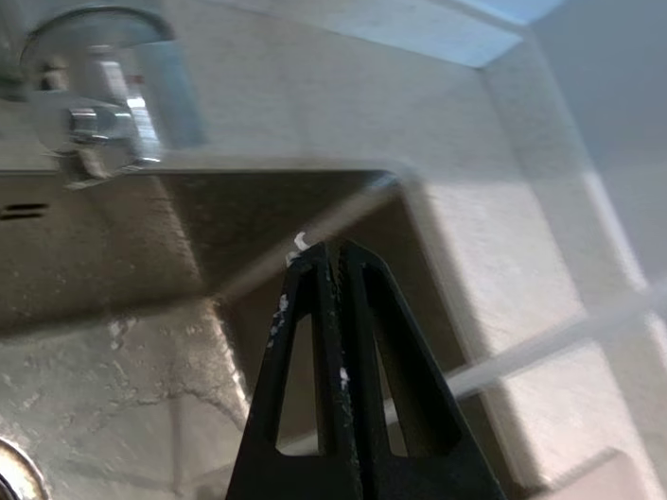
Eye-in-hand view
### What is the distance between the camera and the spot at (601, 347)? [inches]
around 16.1 inches

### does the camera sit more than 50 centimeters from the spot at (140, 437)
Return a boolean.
false

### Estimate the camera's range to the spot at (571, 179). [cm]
around 42.2 centimeters

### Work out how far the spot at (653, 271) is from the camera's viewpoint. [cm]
around 40.5 centimeters

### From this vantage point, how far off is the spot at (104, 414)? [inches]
around 15.3 inches

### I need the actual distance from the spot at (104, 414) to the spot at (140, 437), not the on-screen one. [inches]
around 1.1 inches

